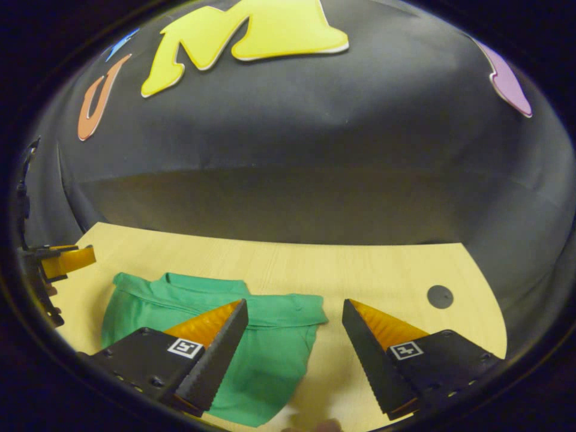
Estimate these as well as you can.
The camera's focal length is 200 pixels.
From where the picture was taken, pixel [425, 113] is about 0.16 m away.
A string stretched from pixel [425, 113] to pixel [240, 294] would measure 0.38 m.
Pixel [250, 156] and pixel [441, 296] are 0.38 m apart.
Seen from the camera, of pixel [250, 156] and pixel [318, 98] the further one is pixel [250, 156].
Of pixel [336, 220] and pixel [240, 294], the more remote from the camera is pixel [336, 220].
